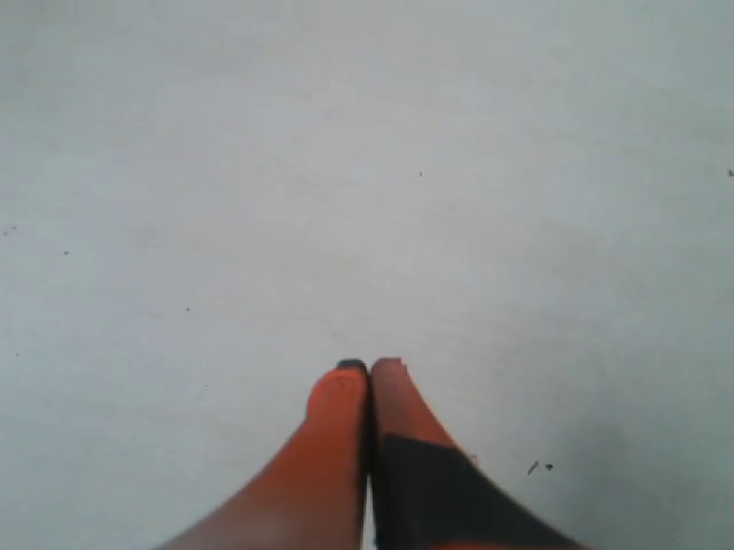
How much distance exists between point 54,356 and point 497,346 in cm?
23.1

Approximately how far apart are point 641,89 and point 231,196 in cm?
28.4

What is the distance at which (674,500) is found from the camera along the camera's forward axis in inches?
13.05

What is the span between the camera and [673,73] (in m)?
0.397

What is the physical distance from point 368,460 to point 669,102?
1.250ft

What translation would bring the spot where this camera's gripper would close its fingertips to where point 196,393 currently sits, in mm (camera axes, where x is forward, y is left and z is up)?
(165, 86, -40)

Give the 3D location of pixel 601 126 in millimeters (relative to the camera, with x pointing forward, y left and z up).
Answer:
(373, -155, 81)

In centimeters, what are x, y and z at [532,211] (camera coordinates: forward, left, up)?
(34.9, -10.3, 2.3)

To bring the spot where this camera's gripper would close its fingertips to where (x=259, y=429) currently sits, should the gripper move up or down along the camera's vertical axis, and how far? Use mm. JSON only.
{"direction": "down", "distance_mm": 59}

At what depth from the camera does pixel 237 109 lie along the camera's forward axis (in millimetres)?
319

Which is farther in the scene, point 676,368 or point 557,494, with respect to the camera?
point 676,368

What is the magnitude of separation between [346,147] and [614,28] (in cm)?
21.4

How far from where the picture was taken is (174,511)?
10.70 inches

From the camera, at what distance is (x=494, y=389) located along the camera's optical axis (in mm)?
320

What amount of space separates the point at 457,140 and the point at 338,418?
0.920ft

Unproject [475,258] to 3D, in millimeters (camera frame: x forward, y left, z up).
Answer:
(334, -65, -5)

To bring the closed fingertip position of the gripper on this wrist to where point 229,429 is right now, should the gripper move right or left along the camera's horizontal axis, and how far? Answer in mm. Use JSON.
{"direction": "left", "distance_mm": 69}

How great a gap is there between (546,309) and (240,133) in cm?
20.6

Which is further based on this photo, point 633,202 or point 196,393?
point 633,202

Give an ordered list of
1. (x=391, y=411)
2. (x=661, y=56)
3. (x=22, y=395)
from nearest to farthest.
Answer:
(x=391, y=411) < (x=22, y=395) < (x=661, y=56)

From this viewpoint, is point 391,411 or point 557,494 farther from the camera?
point 557,494

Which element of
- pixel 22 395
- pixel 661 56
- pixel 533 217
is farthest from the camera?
pixel 661 56

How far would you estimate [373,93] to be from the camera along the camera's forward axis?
0.340m

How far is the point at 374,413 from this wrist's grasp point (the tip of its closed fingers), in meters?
0.023

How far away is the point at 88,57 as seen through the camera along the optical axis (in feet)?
1.003

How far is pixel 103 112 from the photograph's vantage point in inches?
11.88

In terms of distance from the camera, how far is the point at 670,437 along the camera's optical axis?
0.339m
